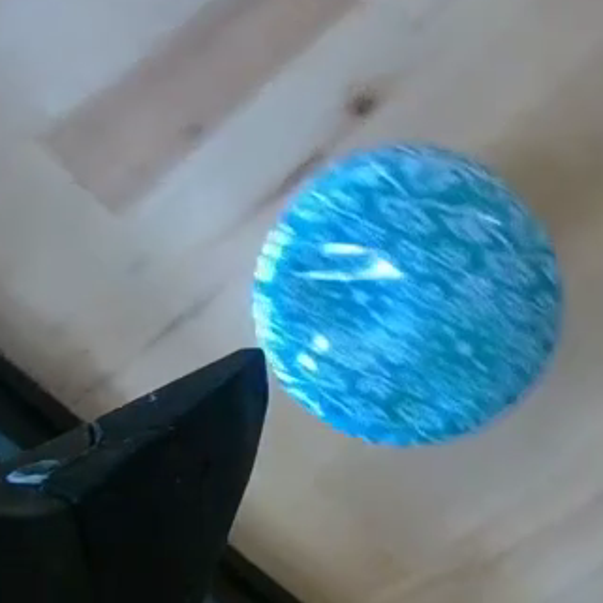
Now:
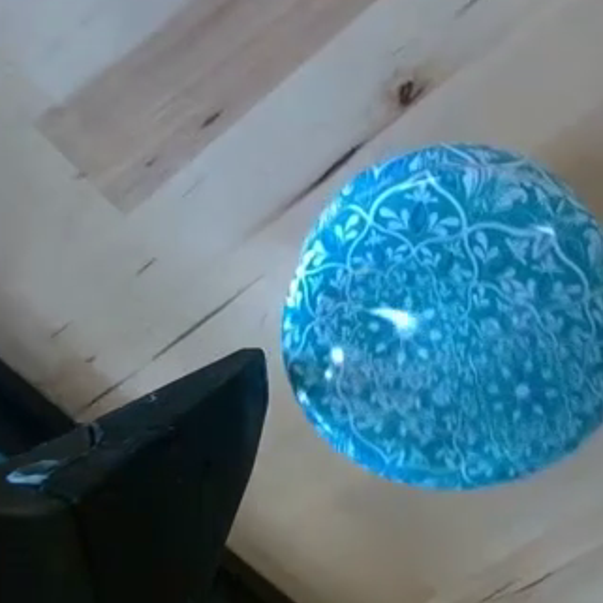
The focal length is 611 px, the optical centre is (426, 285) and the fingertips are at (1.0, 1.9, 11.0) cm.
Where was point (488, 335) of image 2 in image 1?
[433, 300]
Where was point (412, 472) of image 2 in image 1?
[375, 428]
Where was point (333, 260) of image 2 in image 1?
[299, 238]
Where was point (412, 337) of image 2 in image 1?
[367, 303]
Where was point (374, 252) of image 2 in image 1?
[334, 231]
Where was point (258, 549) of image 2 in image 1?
[247, 534]
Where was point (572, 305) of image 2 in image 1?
[501, 271]
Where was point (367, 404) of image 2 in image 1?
[332, 366]
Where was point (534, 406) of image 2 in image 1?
[476, 362]
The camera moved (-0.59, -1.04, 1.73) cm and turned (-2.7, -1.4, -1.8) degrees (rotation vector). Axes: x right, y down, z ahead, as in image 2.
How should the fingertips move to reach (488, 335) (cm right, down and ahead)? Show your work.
Match in image 1: (433, 300)
Lens distortion: small
Corrected for the turn = (433, 300) rotated by (2.7, 1.4, 1.8) degrees = (448, 272)
Disparity in y = 272 - 335 = -63 px
Pixels from centre = 272 - 285 = -13 px
Depth = (focal length · move down - pixels from centre · move ahead) / disparity = (611 · (-1.04) - (-13) · 1.73) / (-63) = (-635.44 - (-22.49)) / (-63) = -612.95 / (-63) = 9.7 cm
Right of the camera = (x - centre x) · depth / focal length = (488 - 426) · 9.7 / 611 = 1.0 cm
Down from the camera = (y - centre y) · depth / focal length = (335 - 285) · 9.7 / 611 = 0.8 cm
From the fingertips = (right, down, depth) - fingertips = (1.0, 0.8, 9.7) - (1.0, 1.9, 11.0) = (0.0, -1.1, -1.3) cm
Between the fingers? maybe
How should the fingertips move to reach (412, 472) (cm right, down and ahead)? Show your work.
Match in image 1: (375, 428)
Lens distortion: small
Corrected for the turn = (375, 428) rotated by (2.7, 1.4, 1.8) degrees = (386, 396)
Disparity in y = 396 - 472 = -76 px
Pixels from centre = 396 - 285 = 111 px
Depth = (focal length · move down - pixels from centre · move ahead) / disparity = (611 · (-1.04) - 111 · 1.73) / (-76) = (-635.44 - 192.03) / (-76) = -827.47 / (-76) = 10.9 cm
Right of the camera = (x - centre x) · depth / focal length = (412 - 426) · 10.9 / 611 = -0.2 cm
Down from the camera = (y - centre y) · depth / focal length = (472 - 285) · 10.9 / 611 = 3.3 cm
From the fingertips = (right, down, depth) - fingertips = (-0.2, 3.3, 10.9) - (1.0, 1.9, 11.0) = (-1.2, 1.4, -0.1) cm
Between the fingers? maybe
